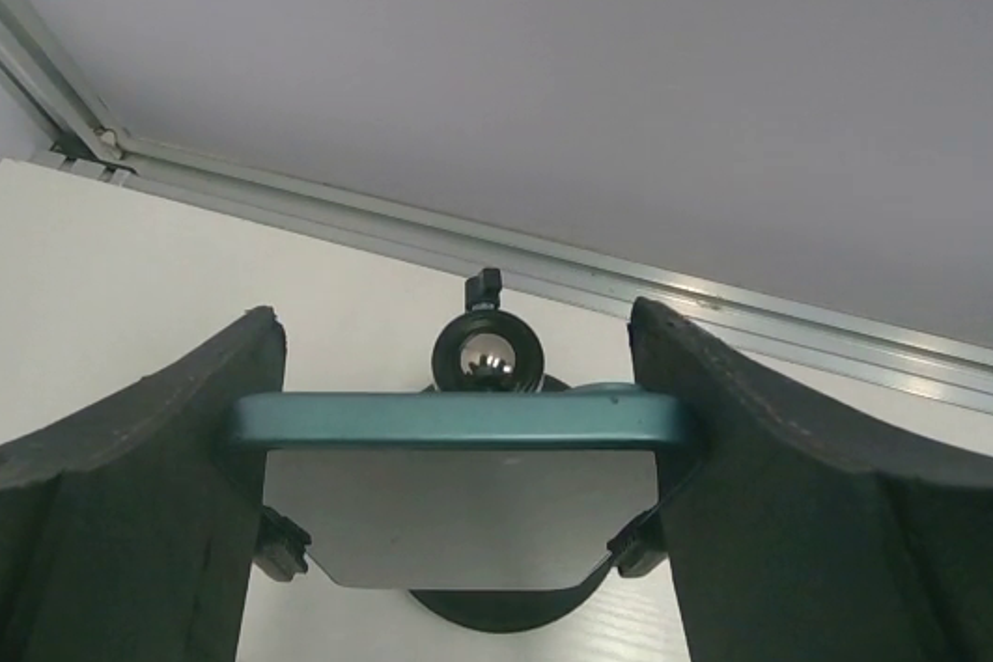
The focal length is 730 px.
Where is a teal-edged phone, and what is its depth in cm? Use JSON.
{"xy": [456, 420], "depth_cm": 9.8}
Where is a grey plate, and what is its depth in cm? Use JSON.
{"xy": [465, 524], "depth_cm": 13.5}
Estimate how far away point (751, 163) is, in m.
0.322
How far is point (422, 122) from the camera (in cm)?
37.3
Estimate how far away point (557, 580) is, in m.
0.189
